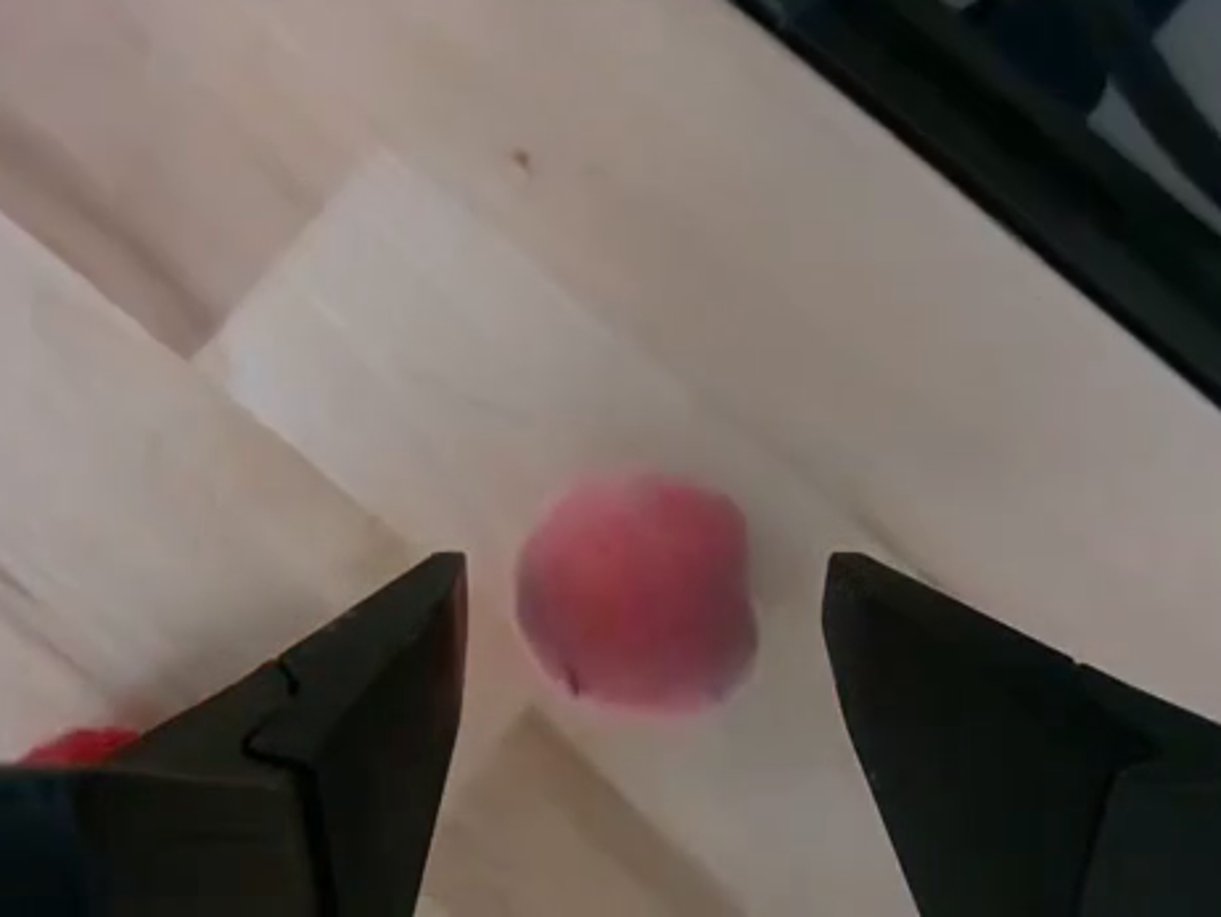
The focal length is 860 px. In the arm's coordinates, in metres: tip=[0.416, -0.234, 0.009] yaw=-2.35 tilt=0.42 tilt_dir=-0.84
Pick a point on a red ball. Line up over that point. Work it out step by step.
Red ball: at (635, 556)
Where the gripper would land: (652, 589)
Error right in the image ≈ -0.003 m
Error up in the image ≈ 0.004 m
Image right, in the arm's axes = (cos(yaw), sin(yaw)) = (cos(-2.35), sin(-2.35)) = (-0.703, -0.711)
Image up, in the arm's axes = (-sin(yaw), cos(yaw)) = (0.711, -0.703)
Move = error right × image right + error up × image up = -0.003 × (-0.703, -0.711) + 0.004 × (0.711, -0.703) = (0.005, -0.001) m
New position = tip + move = (0.416, -0.234) + (0.005, -0.001) = (0.421, -0.235) m
Length of the move = √(0.005² + (-0.001)²) = 0.005 m
Lined up before moving (within 0.02 m)? 0.005 < 0.02, so yes
